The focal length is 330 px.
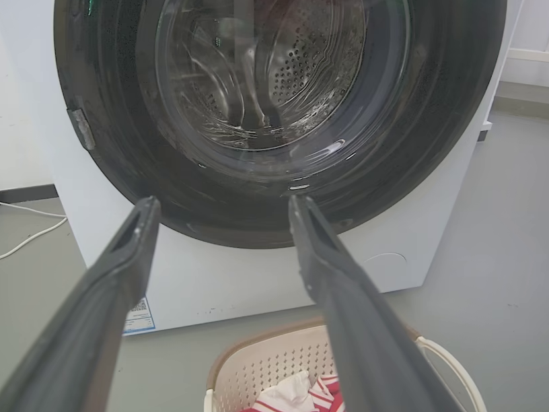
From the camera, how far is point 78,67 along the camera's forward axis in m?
0.315

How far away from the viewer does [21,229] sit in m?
0.931

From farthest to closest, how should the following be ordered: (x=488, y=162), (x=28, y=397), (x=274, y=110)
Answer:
(x=488, y=162) → (x=274, y=110) → (x=28, y=397)

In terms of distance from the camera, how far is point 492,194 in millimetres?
1054

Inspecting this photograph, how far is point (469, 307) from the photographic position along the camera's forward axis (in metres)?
0.727

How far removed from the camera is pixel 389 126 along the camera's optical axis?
18.26 inches

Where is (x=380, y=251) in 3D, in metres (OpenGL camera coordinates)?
(0.194, -0.083, -0.644)

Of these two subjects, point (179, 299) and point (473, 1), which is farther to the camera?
point (179, 299)

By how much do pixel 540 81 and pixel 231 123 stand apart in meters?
1.730

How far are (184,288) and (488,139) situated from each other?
4.289 ft

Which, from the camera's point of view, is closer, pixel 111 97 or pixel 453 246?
pixel 111 97

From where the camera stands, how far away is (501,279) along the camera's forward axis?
78.5 centimetres

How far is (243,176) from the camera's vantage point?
485 millimetres

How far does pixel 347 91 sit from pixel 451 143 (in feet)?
0.516

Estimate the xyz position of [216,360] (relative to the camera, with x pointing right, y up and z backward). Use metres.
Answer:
(-0.081, -0.217, -0.470)

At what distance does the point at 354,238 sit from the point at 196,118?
340mm

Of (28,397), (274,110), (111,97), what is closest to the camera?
(28,397)

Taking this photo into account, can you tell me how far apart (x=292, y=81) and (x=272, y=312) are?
47.4cm

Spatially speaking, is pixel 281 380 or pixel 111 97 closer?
pixel 111 97

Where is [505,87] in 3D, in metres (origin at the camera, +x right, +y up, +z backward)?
(1.087, 0.559, -1.627)

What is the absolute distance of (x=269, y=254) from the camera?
579mm

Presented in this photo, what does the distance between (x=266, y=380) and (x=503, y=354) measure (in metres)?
0.435

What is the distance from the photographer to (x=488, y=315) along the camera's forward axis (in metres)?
0.712
